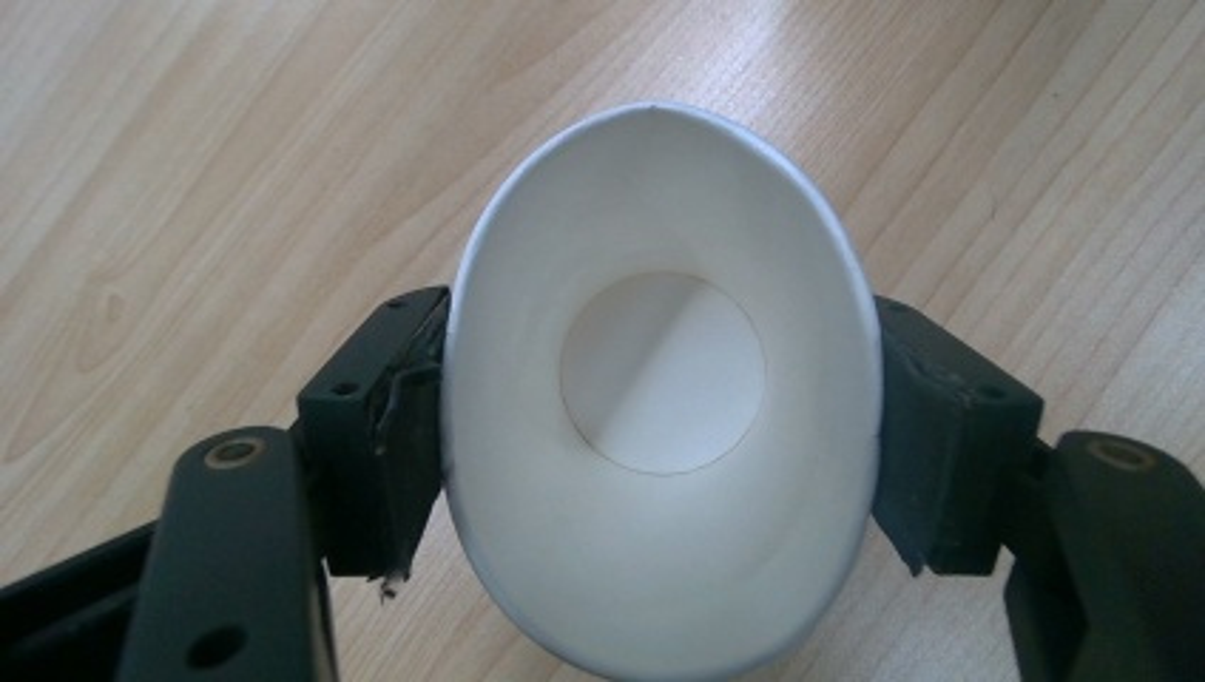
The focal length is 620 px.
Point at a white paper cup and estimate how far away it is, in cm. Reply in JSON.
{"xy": [655, 396], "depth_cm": 13.9}
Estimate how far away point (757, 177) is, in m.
0.095
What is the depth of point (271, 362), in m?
0.188
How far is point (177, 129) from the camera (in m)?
0.201
